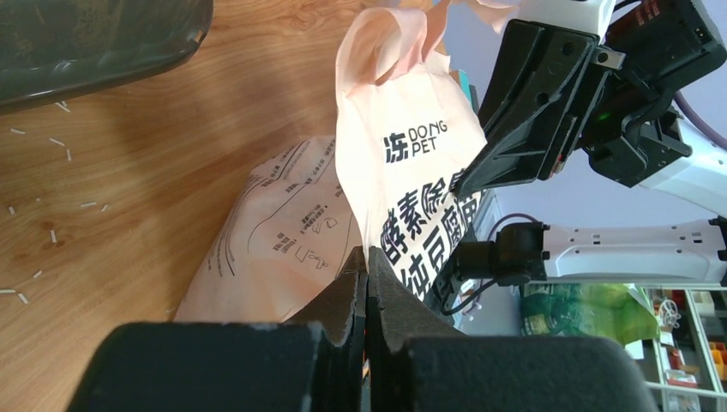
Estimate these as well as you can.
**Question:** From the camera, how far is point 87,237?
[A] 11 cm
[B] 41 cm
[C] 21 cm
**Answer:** C

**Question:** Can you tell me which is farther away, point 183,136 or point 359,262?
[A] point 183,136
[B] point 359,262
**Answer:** A

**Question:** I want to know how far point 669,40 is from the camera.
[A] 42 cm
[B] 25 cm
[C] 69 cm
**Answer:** B

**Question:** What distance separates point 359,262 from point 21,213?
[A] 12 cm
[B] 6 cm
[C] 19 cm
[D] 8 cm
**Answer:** C

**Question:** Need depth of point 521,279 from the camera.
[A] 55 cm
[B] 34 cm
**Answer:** A

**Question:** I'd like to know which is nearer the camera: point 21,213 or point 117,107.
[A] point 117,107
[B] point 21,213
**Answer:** B

